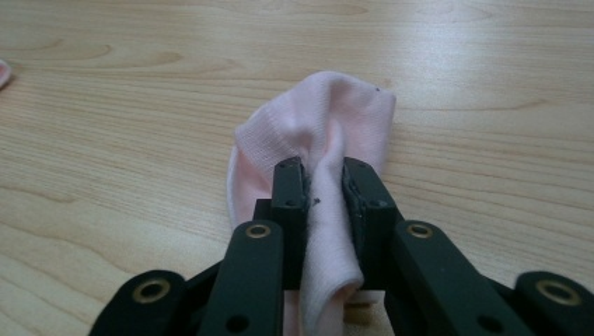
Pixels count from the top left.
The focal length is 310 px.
[INFO] line length the point at (164, 39) to the pink sock at (318, 132): 14.2 cm
[INFO] camera-to-point at (164, 39) distance: 18.6 cm
[INFO] est. distance the point at (166, 170) to the point at (192, 63): 7.0 cm
